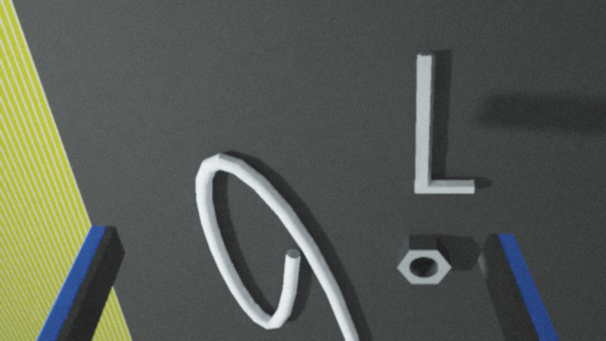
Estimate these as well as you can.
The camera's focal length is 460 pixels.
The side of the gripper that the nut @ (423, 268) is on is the right.
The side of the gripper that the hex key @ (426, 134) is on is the right.
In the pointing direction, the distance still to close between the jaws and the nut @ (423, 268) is 4.5 cm.
